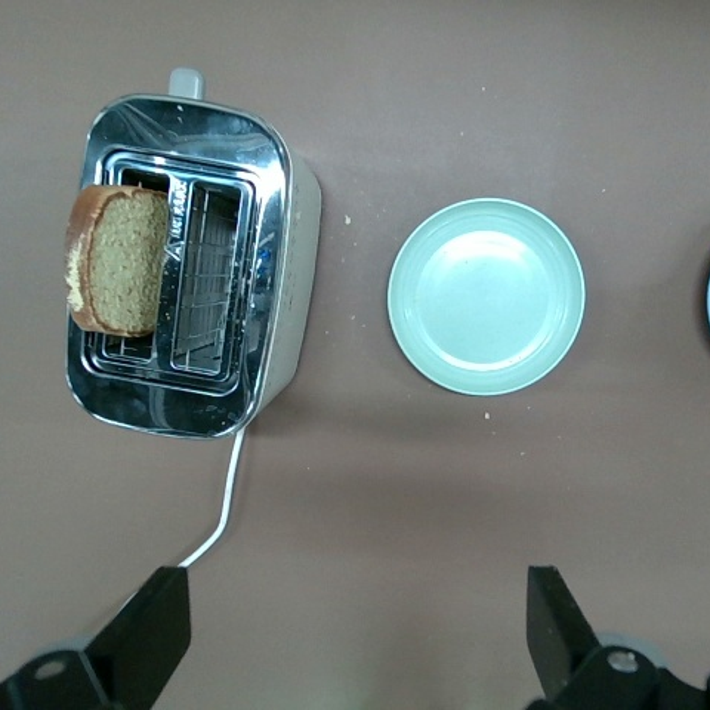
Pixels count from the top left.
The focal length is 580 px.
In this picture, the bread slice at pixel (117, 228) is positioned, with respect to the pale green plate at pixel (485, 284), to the left.
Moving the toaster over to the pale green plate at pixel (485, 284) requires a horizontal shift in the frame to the right.
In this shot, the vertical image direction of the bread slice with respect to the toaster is up.
